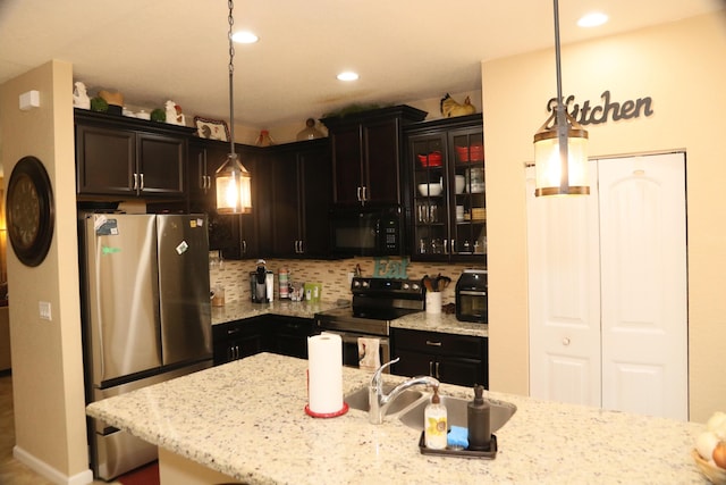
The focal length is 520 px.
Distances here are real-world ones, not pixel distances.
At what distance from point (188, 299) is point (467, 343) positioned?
1.98 meters

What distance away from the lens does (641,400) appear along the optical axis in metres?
2.83

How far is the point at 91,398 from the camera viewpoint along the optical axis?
10.8 feet

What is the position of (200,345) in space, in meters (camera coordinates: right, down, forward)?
(-1.19, 0.76, 3.81)

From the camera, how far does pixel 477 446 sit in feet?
5.21

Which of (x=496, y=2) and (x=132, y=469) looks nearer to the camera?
(x=496, y=2)

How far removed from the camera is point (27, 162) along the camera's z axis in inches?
129

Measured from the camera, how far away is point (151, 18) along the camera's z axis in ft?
8.18

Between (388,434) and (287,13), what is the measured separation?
1929 mm

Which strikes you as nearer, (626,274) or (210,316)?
(626,274)

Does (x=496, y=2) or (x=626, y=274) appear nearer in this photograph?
(x=496, y=2)

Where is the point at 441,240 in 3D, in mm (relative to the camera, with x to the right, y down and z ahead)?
(589, -17, 3881)

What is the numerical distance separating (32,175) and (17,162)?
257 mm

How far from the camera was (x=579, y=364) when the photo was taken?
301 cm

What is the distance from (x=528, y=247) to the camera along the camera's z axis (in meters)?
3.15

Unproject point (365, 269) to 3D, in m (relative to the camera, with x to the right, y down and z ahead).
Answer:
(0.03, 0.24, 4.66)

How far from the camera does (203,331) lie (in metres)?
3.84

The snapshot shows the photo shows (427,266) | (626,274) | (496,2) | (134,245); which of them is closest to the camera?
(496,2)

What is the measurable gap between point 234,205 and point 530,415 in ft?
4.61

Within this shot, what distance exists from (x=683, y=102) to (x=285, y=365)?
95.5 inches

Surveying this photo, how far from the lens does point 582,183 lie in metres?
1.49

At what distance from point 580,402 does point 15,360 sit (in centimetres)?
372

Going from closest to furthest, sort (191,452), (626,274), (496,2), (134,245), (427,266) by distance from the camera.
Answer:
(191,452) → (496,2) → (626,274) → (134,245) → (427,266)
